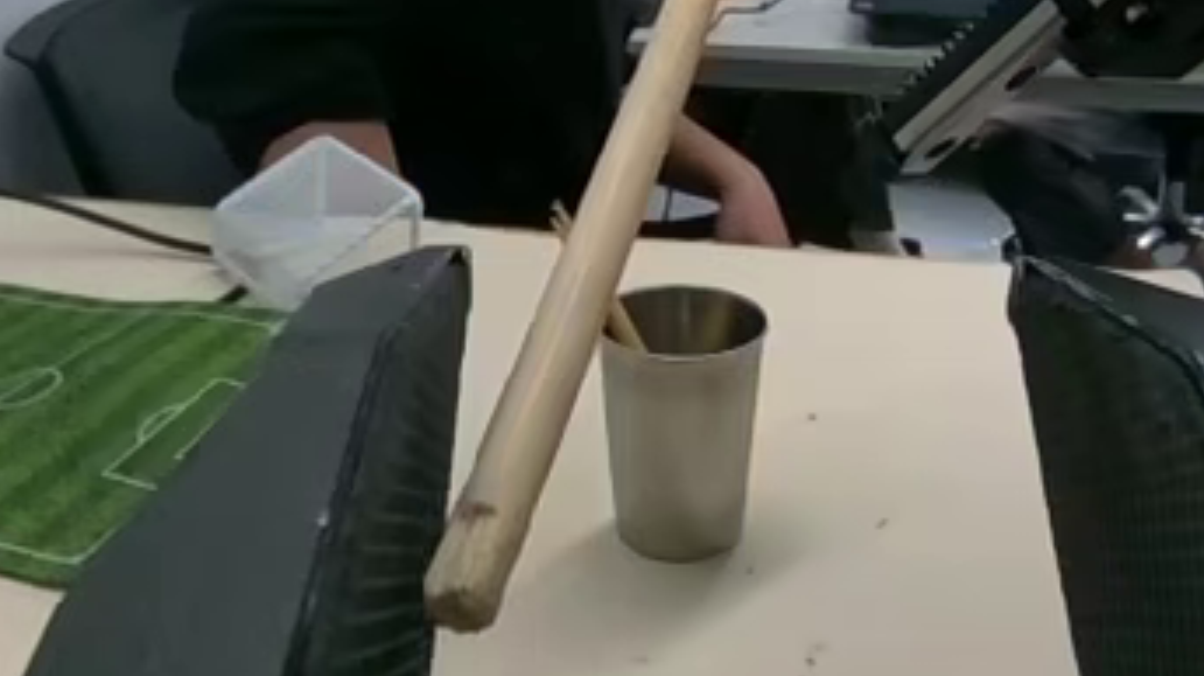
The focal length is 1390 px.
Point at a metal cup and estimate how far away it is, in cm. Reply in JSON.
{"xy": [684, 401], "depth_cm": 48.6}
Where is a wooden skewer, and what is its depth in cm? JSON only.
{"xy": [488, 527], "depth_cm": 8.4}
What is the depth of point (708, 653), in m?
0.457
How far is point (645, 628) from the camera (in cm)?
47.0
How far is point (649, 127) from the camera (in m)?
0.116
